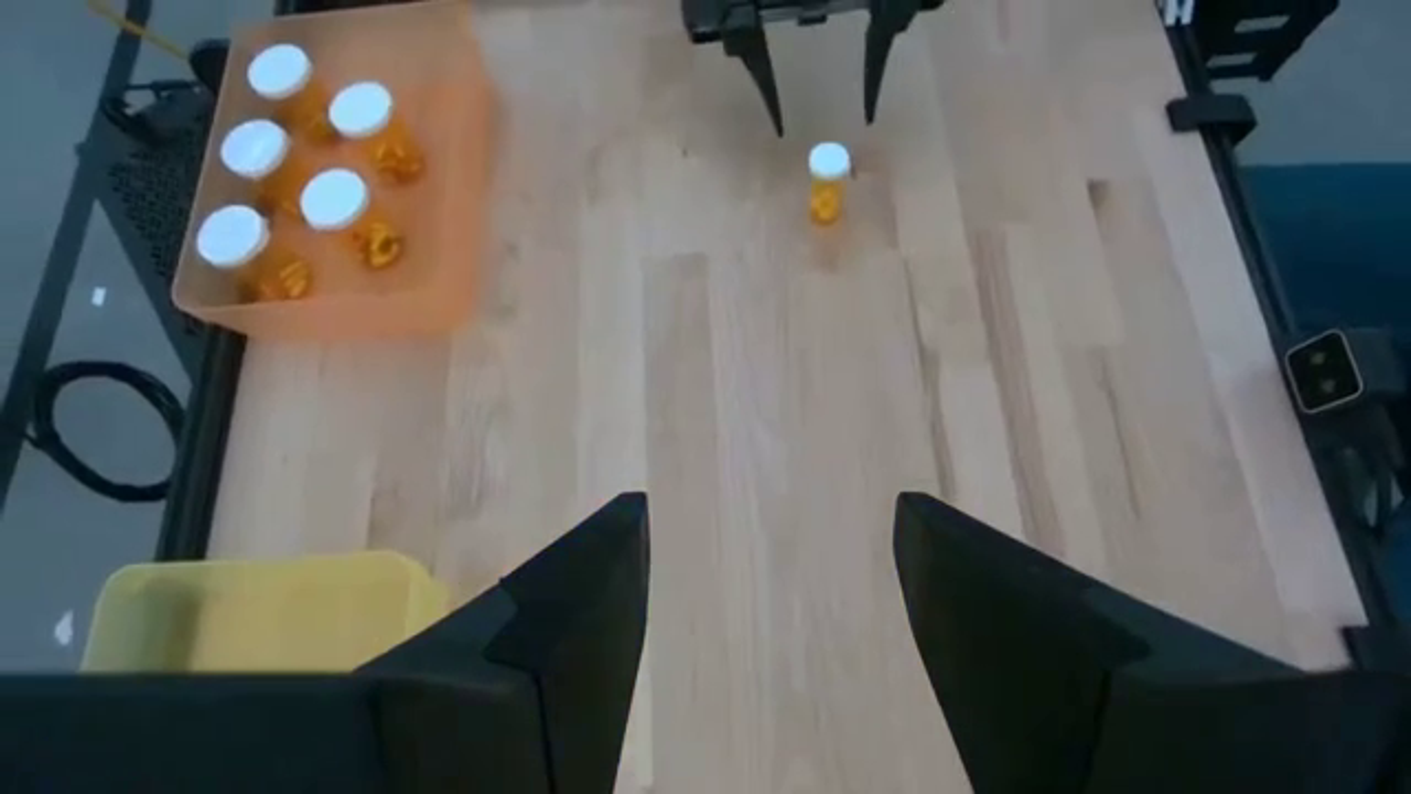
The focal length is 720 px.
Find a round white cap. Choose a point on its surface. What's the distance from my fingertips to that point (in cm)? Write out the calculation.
Where the fingertips would meet: pixel (777, 528), depth ≈ 11.0 cm
Round white cap: pixel (336, 190), depth ≈ 48.4 cm
Forward = object depth - fingertip depth = 48.4 - 11.0 = 37.4 cm
Right of the fingertips ≈ -26.6 cm
Down from the fingertips ≈ -16.4 cm
Straight-line distance = √(forward² + right² + down²) = √(37.4² + (-26.6)² + (-16.4)²) = 48.7 cm
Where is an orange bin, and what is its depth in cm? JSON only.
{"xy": [404, 45], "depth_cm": 56.0}
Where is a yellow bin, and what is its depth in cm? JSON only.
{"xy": [311, 614], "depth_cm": 45.4}
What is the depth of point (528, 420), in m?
0.489
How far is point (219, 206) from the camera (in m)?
0.492
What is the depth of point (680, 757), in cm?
41.1
